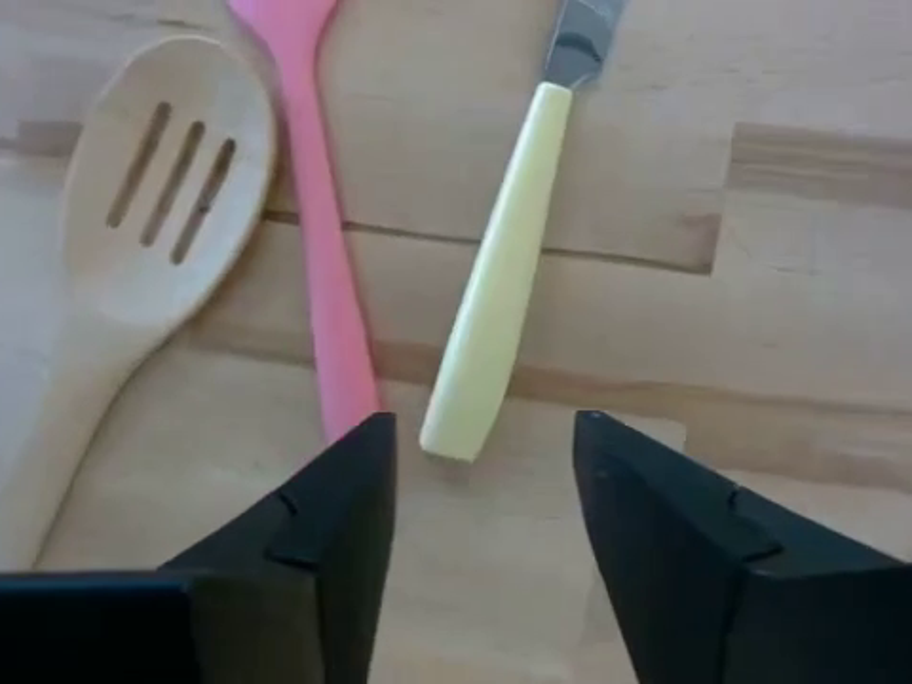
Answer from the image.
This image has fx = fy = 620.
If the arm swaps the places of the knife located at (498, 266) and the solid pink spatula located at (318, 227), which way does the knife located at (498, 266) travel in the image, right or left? left
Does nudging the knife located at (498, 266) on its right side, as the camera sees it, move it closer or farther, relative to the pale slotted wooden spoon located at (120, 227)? closer
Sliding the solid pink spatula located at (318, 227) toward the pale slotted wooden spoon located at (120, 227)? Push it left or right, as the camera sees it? left
